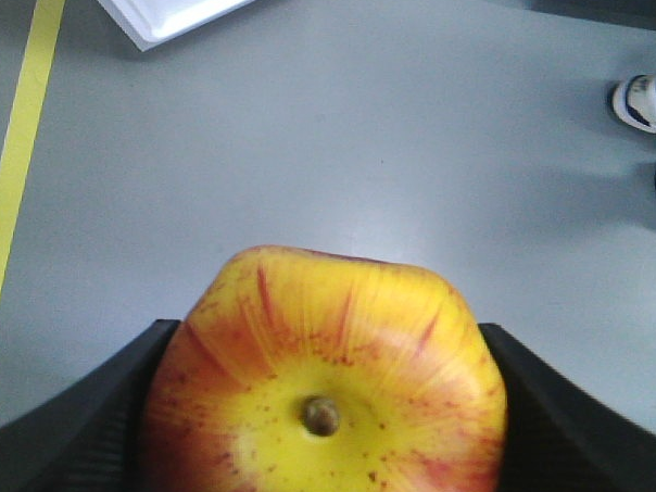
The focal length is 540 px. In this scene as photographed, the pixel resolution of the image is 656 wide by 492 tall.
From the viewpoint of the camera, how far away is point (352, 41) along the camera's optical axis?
102.9cm

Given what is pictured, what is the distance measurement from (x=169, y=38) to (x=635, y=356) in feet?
3.325

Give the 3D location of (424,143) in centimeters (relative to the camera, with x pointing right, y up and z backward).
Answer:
(18.2, 19.5, -101.5)

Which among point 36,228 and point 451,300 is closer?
point 451,300

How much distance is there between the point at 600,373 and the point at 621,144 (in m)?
0.427

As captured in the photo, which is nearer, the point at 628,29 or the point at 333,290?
the point at 333,290

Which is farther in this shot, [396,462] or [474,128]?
[474,128]

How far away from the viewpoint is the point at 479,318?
99.9cm

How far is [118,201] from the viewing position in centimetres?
101.2

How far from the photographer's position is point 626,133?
40.18 inches

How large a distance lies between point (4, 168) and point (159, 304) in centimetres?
39.1

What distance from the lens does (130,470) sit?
0.319 ft

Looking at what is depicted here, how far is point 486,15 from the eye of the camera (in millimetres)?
1031

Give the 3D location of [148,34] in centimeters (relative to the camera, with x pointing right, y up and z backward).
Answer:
(-30.4, 35.9, -90.3)

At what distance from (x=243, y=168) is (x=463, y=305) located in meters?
0.940

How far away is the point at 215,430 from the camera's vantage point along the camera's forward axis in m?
0.095

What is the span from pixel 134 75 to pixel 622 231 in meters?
0.969

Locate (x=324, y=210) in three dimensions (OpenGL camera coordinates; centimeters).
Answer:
(-0.8, 6.8, -100.9)

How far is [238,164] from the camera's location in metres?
1.015

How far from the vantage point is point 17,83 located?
1.028 meters

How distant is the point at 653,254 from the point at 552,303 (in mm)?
210
